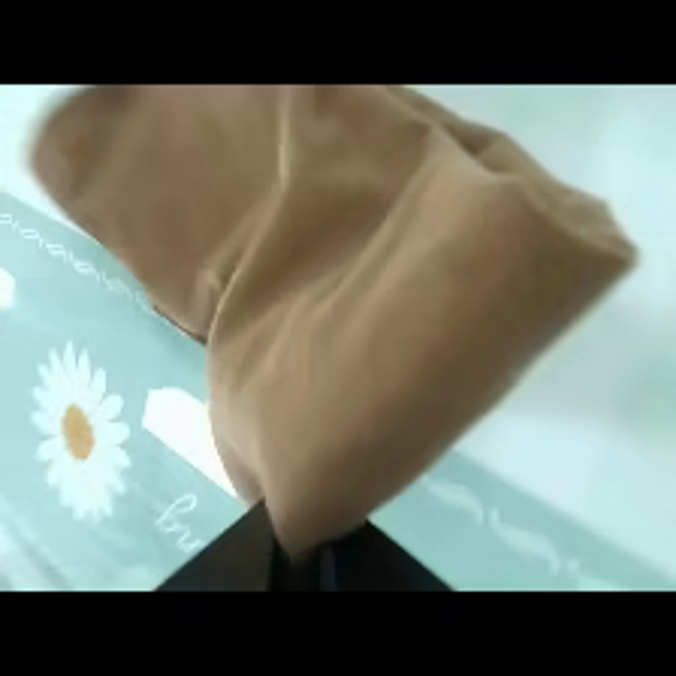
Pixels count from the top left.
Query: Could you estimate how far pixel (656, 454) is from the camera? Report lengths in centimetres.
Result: 25.1
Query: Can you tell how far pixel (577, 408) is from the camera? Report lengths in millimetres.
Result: 265
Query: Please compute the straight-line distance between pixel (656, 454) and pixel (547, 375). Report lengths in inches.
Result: 1.8
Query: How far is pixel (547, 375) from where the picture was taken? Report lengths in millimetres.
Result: 270
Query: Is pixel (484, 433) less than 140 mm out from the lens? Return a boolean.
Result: False
